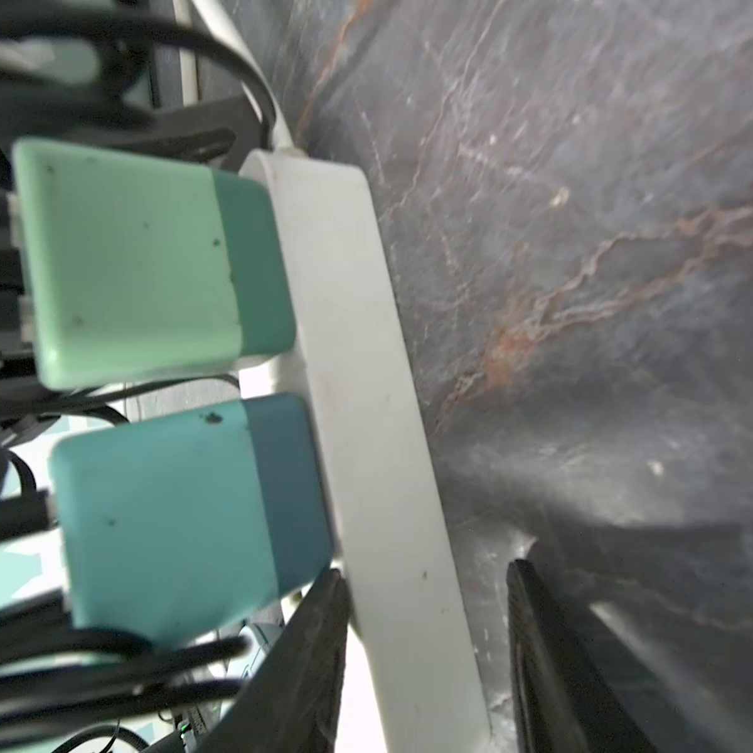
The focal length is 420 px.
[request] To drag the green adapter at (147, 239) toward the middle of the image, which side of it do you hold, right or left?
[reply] right
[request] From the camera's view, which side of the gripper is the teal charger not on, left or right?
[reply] right
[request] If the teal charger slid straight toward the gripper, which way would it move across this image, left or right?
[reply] right
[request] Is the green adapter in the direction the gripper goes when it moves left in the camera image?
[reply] yes
